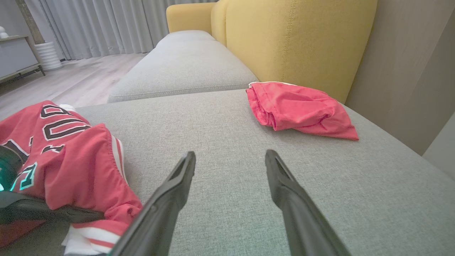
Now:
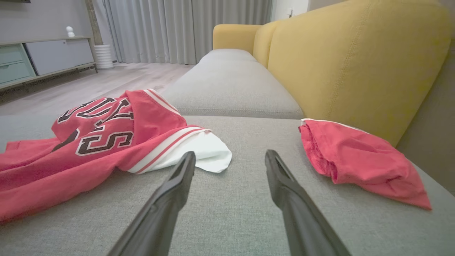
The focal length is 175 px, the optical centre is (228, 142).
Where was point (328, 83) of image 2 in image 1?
[277, 50]
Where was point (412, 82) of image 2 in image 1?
[349, 40]
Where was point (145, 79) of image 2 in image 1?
[100, 74]
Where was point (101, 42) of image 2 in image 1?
[42, 40]
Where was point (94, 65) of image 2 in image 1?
[39, 67]
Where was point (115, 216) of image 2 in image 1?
hidden
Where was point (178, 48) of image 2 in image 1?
[132, 36]
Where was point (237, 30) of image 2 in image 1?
[191, 9]
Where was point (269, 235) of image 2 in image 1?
[220, 178]
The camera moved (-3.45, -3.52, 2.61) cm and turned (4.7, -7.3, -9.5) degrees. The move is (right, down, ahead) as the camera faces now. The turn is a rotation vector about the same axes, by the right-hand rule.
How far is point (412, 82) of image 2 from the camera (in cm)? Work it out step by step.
In image 1: (349, 40)
Lens distortion: too large to triangulate
Depth ~ 47.2 cm
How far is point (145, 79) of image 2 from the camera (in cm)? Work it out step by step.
In image 1: (100, 74)
Lens distortion: small
Corrected for the turn = (100, 74) rotated by (-4.7, 7.3, 9.5) degrees = (145, 78)
Disparity in y = 78 - 79 = -1 px, too small to triangulate
Depth ~ 232.5 cm
